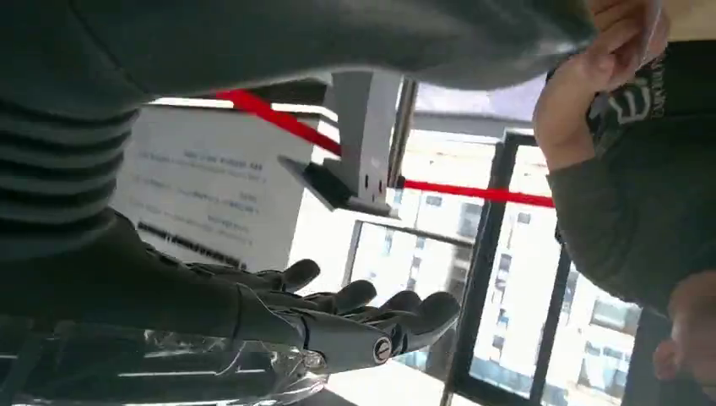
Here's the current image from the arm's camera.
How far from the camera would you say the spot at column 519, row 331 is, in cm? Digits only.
280
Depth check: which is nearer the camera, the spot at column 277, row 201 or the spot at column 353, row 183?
spot at column 353, row 183
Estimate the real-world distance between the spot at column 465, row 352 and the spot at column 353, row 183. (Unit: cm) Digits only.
228
